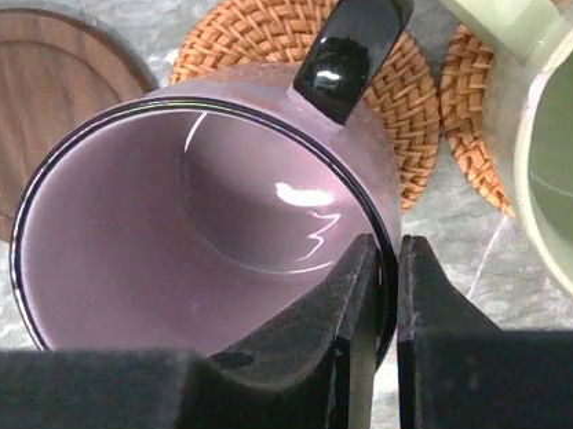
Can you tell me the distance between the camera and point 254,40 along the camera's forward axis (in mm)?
212

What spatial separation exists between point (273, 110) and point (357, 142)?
26 millimetres

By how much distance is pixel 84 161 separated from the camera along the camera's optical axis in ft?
0.505

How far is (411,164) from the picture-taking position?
217 millimetres

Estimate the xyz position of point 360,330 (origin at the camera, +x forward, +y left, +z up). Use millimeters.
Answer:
(86, -11, -16)

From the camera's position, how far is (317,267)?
204 millimetres

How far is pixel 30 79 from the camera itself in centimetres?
23.0

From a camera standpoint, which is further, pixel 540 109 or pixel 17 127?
pixel 17 127

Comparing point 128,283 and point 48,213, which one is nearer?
point 48,213

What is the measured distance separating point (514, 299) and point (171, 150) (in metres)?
0.145

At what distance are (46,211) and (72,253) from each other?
0.017 metres

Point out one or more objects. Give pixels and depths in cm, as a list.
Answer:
- glossy mauve-grey ceramic mug (185, 222): 20.7 cm
- woven tan round coaster (262, 30): 21.1 cm

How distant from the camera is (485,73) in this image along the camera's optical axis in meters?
0.201

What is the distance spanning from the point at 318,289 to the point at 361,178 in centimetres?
3.4

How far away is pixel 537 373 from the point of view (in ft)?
0.102

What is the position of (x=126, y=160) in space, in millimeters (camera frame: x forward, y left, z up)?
(174, 42, 15)

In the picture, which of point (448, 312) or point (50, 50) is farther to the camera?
point (50, 50)

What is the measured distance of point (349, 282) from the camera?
0.353 feet
